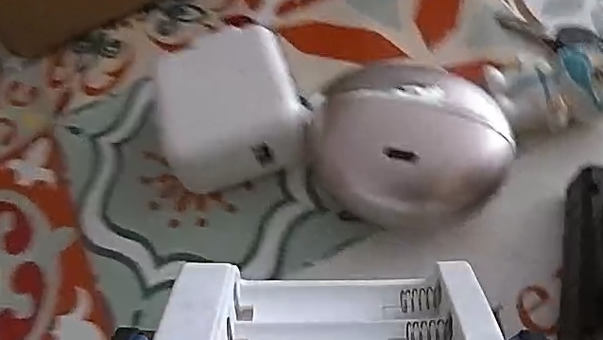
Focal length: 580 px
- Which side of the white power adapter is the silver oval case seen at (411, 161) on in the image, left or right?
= right
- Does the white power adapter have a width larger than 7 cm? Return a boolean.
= False
